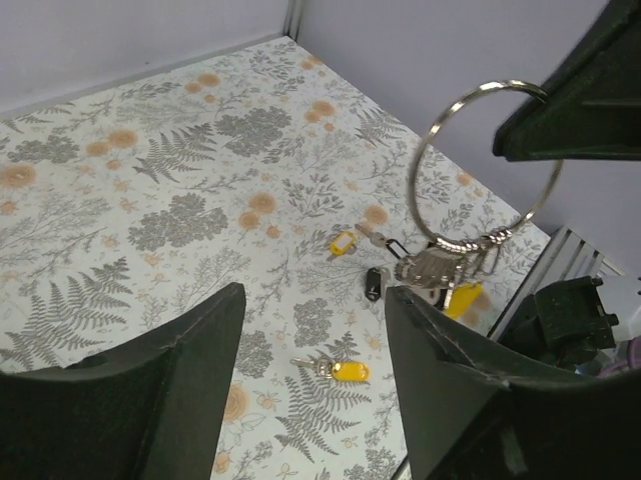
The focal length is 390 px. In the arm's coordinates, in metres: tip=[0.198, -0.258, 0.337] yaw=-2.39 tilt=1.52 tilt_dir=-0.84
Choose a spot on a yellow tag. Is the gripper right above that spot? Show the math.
Yellow tag: pixel (351, 370)
Where the gripper would land: (237, 445)
Gap right in the picture ≈ 0.124 m
Gap up in the picture ≈ 0.084 m
Picture right, in the arm's axes = (cos(yaw), sin(yaw)) = (cos(-2.39), sin(-2.39)) = (-0.731, -0.683)
Picture up, in the arm's axes = (-sin(yaw), cos(yaw)) = (0.683, -0.731)
Move = gap right × picture right + gap up × picture up = 0.124 × (-0.731, -0.683) + 0.084 × (0.683, -0.731) = (-0.033, -0.146) m
Target = tip + move = (0.198, -0.258) + (-0.033, -0.146) = (0.165, -0.404) m
Distance to move = √((-0.033)² + (-0.146)²) = 0.150 m
Lined up (within 0.02 m)? 0.150 ≥ 0.02, so no
